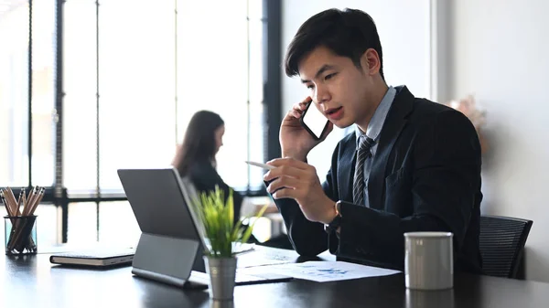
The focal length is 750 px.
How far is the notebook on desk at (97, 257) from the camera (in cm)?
203.9
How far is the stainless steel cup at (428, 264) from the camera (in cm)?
140.5
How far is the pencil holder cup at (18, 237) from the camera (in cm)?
240.6
